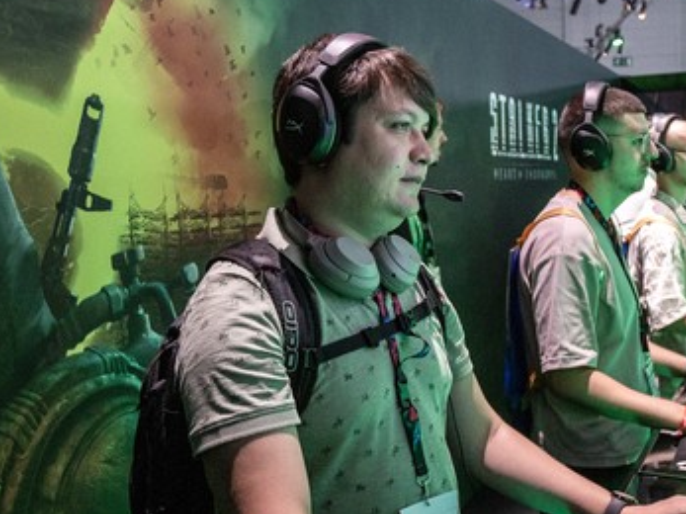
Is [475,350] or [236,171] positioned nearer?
[236,171]

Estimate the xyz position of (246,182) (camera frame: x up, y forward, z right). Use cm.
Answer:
(22, 250, -29)

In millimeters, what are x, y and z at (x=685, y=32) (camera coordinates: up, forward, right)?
(3774, 14239, 5738)

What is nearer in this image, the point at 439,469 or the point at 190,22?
the point at 439,469

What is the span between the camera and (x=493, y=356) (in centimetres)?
465

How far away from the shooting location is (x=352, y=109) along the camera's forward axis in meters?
1.26

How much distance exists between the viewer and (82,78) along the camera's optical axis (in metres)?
1.89

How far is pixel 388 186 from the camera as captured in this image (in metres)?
1.26

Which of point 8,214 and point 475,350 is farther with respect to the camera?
point 475,350

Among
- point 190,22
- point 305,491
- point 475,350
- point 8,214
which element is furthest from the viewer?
point 475,350

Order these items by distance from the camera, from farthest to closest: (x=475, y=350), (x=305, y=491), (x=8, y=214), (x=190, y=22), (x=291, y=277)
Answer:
1. (x=475, y=350)
2. (x=190, y=22)
3. (x=8, y=214)
4. (x=291, y=277)
5. (x=305, y=491)

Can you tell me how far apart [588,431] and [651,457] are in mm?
259

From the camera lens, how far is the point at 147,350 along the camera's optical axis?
2.09 metres

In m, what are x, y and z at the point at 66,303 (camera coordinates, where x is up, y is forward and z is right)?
(-0.10, 1.88, -0.61)

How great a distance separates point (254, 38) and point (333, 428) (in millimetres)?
1590

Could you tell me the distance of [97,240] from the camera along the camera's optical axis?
195cm

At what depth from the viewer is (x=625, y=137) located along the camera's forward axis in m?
2.56

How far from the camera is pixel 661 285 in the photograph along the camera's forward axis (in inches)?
124

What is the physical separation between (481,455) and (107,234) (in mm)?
1010

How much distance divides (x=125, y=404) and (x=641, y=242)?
2.09 m

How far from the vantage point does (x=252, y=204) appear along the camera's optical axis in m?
2.55

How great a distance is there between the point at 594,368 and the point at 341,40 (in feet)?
3.90

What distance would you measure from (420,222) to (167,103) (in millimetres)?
710
